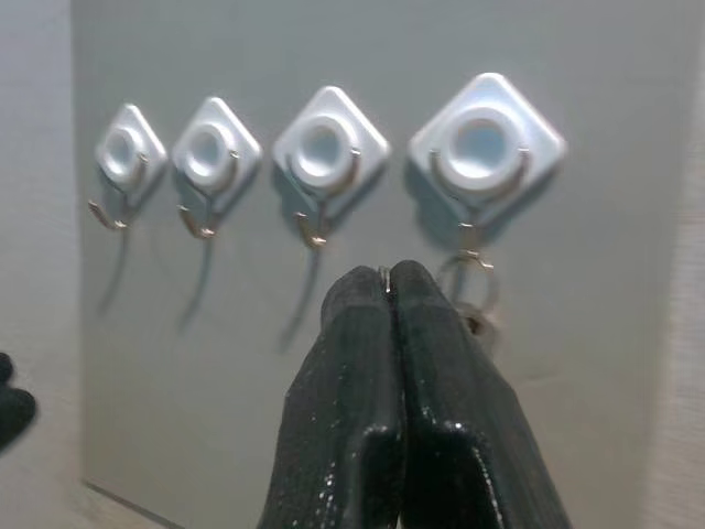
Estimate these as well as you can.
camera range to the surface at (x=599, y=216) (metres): 0.126
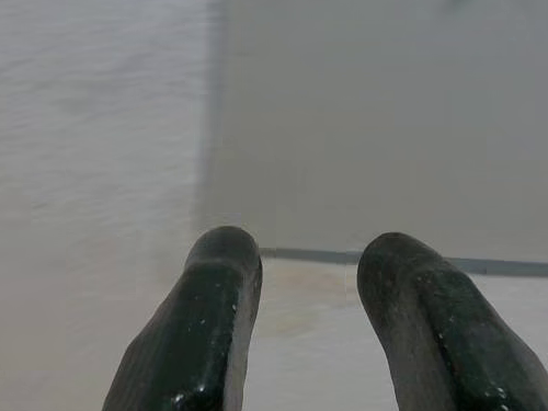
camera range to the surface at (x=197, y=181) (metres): 0.177
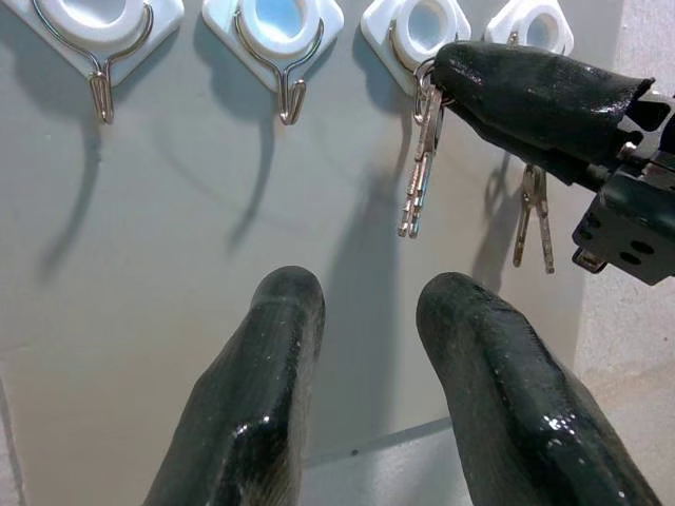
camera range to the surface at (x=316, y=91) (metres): 0.163
